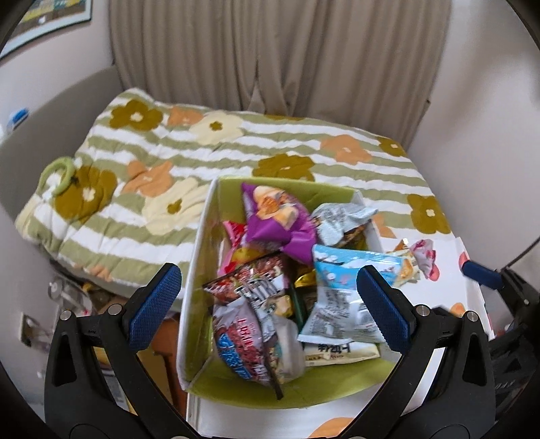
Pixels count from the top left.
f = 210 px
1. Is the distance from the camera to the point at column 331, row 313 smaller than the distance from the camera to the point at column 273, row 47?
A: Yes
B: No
A: Yes
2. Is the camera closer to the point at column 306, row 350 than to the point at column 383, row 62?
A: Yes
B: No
A: Yes
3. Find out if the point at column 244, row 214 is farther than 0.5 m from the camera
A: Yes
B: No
B: No
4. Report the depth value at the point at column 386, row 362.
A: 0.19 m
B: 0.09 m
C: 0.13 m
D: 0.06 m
A: 0.19 m
